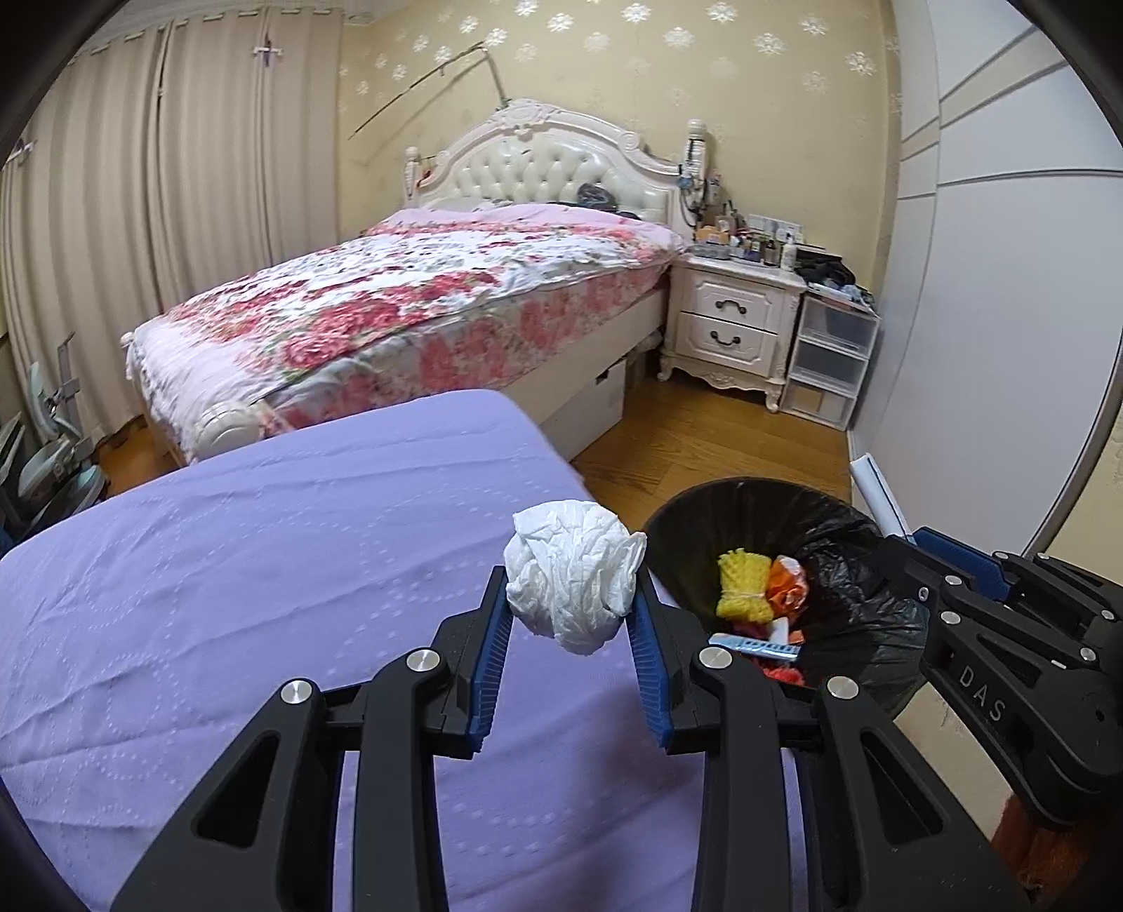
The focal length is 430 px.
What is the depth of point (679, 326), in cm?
165.6
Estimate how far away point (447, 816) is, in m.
0.119
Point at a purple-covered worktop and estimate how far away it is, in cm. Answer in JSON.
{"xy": [210, 561], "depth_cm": 20.9}
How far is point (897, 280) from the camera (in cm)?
110.5
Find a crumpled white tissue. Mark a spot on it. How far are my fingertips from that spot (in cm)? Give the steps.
Where the fingertips would meet: at (567, 583), depth ≈ 13.1 cm
Crumpled white tissue: at (573, 574), depth ≈ 10.2 cm
Forward = object depth - fingertip depth = 10.2 - 13.1 = -2.9 cm
Right of the fingertips ≈ 0.1 cm
Down from the fingertips ≈ -1.0 cm
Straight-line distance = √(forward² + right² + down²) = √((-2.9)² + 0.1² + (-1.0)²) = 3.1 cm
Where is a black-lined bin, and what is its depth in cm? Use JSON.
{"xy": [829, 561], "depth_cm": 36.7}
